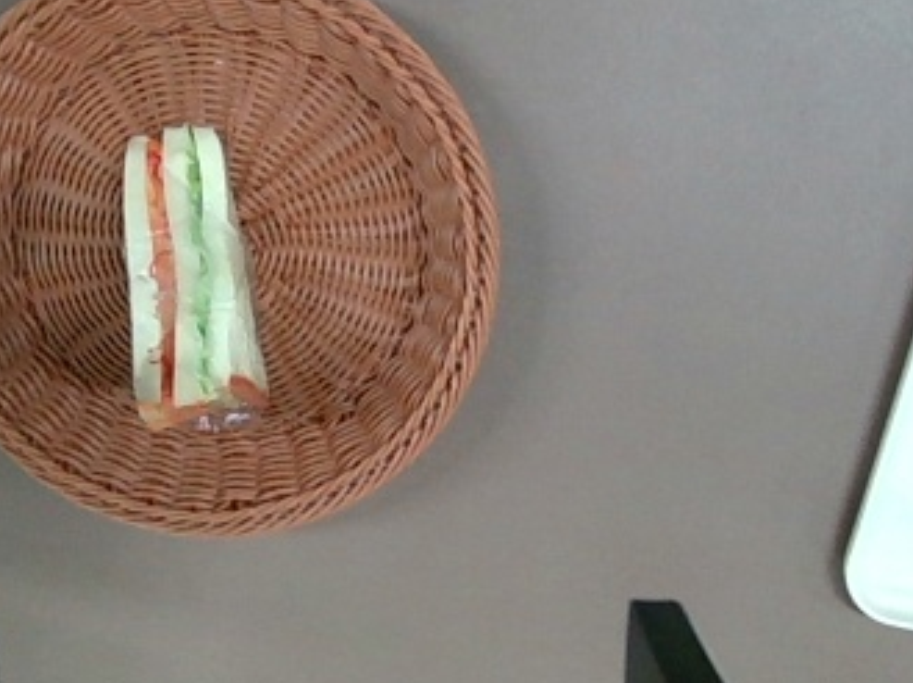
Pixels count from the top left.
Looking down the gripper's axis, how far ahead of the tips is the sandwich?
~335 mm
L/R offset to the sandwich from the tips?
left 81 mm
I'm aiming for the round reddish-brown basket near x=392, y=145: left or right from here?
right
